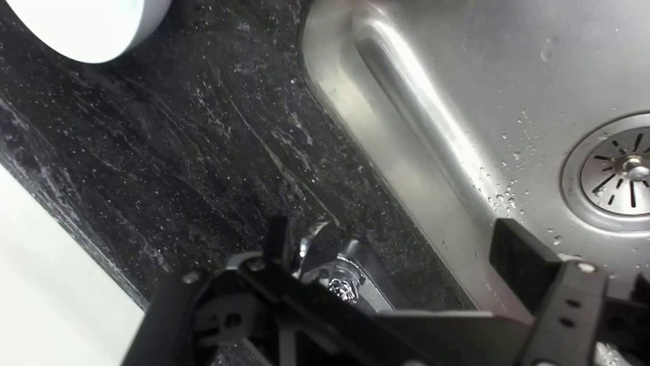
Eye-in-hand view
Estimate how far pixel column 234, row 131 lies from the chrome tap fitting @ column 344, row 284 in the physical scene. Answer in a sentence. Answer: Measured point to point, the chrome tap fitting @ column 344, row 284 and pixel column 234, row 131 are 13.4 cm apart.
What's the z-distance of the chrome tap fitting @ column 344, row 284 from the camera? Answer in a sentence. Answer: Along the camera's viewing axis, the chrome tap fitting @ column 344, row 284 is 25.4 cm out.
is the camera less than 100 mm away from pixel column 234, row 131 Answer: no
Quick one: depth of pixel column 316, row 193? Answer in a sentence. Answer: Along the camera's viewing axis, pixel column 316, row 193 is 26.9 cm out.
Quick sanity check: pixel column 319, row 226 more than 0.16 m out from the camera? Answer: yes
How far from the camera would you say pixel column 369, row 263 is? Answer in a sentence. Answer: Pixel column 369, row 263 has a depth from the camera of 27.2 cm.
